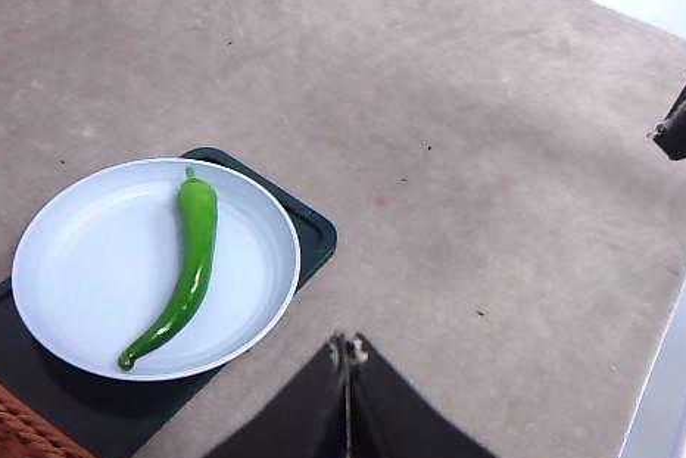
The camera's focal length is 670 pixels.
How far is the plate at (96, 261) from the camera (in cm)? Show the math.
True span ≈ 20.2 cm
Edges: (13, 279), (299, 259)
Apparent span = sqrt((299 - 13)^2 + (279 - 259)^2) = 287 px
Depth = focal length * true span / apparent span = 670 * 20.2 / 287 = 47.2 cm
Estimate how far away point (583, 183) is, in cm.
63.1
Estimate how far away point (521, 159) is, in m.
0.643
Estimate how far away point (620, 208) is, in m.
0.615
